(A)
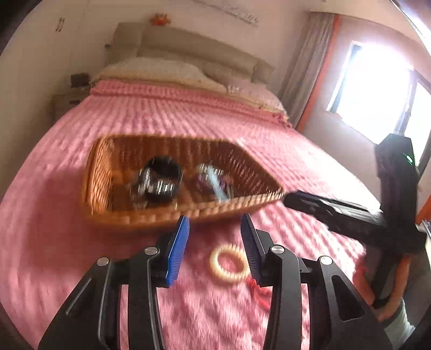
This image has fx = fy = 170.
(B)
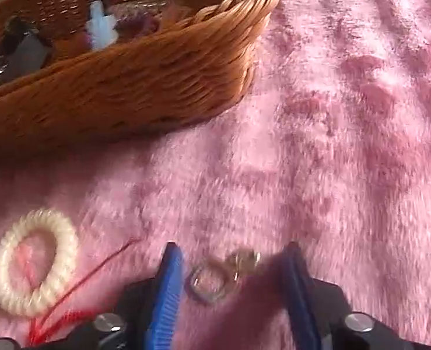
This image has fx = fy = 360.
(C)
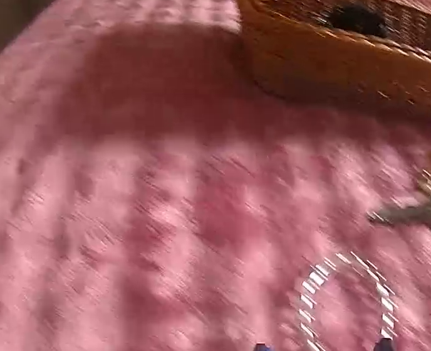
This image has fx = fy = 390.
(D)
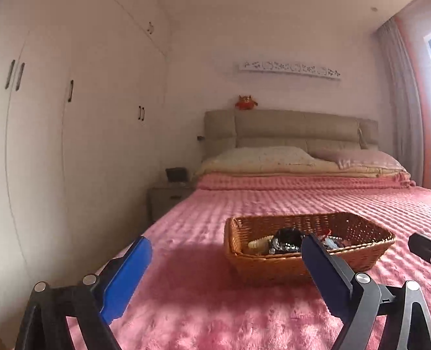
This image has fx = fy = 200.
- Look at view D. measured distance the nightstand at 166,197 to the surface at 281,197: 122 centimetres.
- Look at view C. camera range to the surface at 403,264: 16 centimetres.
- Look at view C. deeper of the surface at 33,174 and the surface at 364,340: The surface at 33,174.
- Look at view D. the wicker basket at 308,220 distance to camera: 39 centimetres.
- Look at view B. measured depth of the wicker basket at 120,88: 13 centimetres.
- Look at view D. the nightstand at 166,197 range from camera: 179 centimetres.
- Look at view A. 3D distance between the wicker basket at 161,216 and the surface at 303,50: 271 centimetres.
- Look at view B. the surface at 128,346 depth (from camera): 7 centimetres.
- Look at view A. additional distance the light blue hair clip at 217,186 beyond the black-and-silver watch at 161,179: 5 centimetres.
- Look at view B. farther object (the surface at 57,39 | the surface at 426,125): The surface at 57,39.
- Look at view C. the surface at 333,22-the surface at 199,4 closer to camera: The surface at 333,22.
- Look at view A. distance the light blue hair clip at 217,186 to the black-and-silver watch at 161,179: 9 centimetres.
